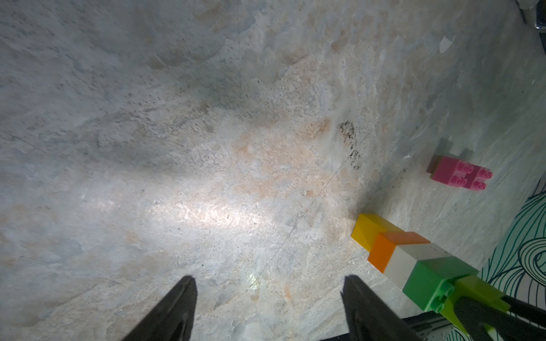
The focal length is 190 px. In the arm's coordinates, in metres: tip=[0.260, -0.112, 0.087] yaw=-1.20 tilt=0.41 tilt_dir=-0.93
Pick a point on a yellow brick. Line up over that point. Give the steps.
Yellow brick: at (370, 225)
Going straight down, the gripper lands at: (233, 205)
Offset right in the image ≈ 0.152 m
Offset up in the image ≈ -0.048 m
Image right, in the arm's axes = (cos(yaw), sin(yaw)) = (cos(-1.20), sin(-1.20)) = (0.362, -0.932)
Image up, in the arm's axes = (-sin(yaw), cos(yaw)) = (0.932, 0.362)
Move = offset right · image right + offset up · image up = 0.152 · (0.362, -0.932) + (-0.048) · (0.932, 0.362) = (0.010, -0.159) m
New position = tip + move = (0.260, -0.112) + (0.010, -0.159) = (0.270, -0.271) m
Distance to move = √(0.010² + (-0.159)²) = 0.159 m
Already lined up (within 0.02 m)? 0.159 ≥ 0.02, so no
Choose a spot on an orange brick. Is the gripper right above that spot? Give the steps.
Orange brick: at (387, 239)
Going straight down, the gripper lands at: (233, 205)
Offset right in the image ≈ 0.139 m
Offset up in the image ≈ -0.041 m
Image right, in the arm's axes = (cos(yaw), sin(yaw)) = (cos(-1.20), sin(-1.20)) = (0.362, -0.932)
Image up, in the arm's axes = (-sin(yaw), cos(yaw)) = (0.932, 0.362)
Move = offset right · image right + offset up · image up = 0.139 · (0.362, -0.932) + (-0.041) · (0.932, 0.362) = (0.012, -0.144) m
New position = tip + move = (0.260, -0.112) + (0.012, -0.144) = (0.272, -0.256) m
Distance to move = √(0.012² + (-0.144)²) = 0.144 m
Lined up (within 0.02 m)? 0.144 ≥ 0.02, so no
